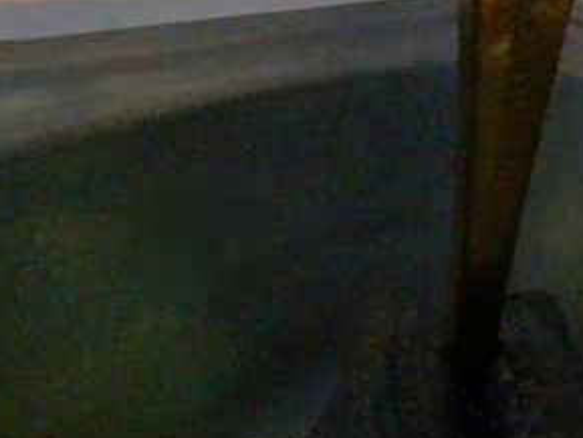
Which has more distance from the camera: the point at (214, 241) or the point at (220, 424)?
The point at (220, 424).
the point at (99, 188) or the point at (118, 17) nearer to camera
The point at (99, 188).
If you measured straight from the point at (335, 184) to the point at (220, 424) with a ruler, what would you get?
3.7 in.
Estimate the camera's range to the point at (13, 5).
10.1 in.
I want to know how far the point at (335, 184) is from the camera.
11.1 in.
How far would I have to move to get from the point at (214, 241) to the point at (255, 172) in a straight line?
1.0 in.
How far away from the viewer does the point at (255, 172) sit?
10.0 in.
